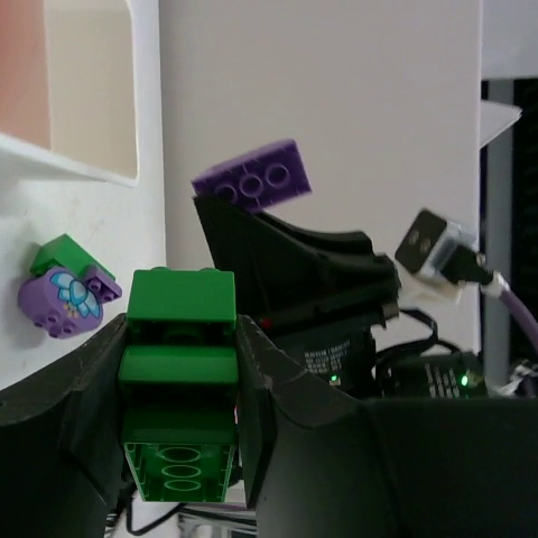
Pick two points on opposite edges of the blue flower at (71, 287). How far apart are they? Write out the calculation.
Actual size ≈ 3.9 cm
Edges: (63, 272), (87, 315)
Apparent size = √((87 - 63)² + (315 - 272)²) = 49 px
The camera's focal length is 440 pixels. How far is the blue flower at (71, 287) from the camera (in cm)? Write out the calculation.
Depth = focal length · actual size / apparent size = 440 · 3.9 / 49 = 35.0 cm
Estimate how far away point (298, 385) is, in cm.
8.6
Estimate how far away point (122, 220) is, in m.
0.571
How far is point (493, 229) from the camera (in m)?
3.706
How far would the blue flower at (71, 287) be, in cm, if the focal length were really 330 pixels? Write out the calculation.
Depth = focal length · actual size / apparent size = 330 · 3.9 / 49 = 26.3 cm
